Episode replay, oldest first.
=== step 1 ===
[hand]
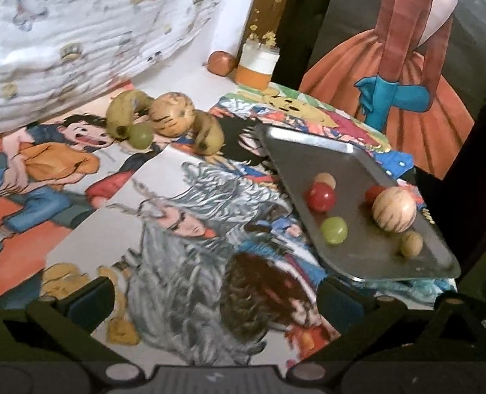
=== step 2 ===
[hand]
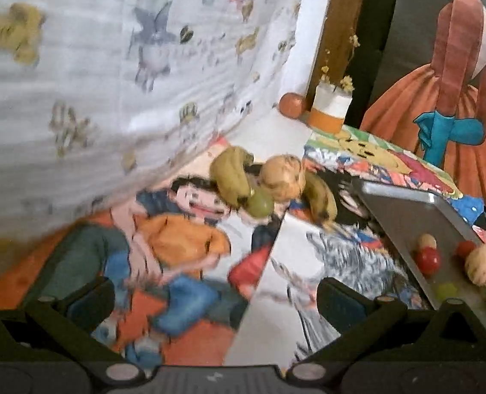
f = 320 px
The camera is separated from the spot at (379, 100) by 883 millimetres.
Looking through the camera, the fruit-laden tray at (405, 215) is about 416 millimetres away.
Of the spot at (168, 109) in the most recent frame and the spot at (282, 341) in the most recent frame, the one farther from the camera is the spot at (168, 109) in the most recent frame.
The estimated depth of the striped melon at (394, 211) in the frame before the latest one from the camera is 319 millimetres.
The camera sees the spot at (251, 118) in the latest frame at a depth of 577 millimetres.
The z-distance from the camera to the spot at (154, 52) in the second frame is 196 millimetres.
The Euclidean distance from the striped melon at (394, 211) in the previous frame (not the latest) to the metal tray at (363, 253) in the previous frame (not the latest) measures 71 millimetres.
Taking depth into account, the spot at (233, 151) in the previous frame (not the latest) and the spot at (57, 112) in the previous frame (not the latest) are 210 millimetres apart.
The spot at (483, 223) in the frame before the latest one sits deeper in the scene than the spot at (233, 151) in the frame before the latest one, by 415 millimetres.
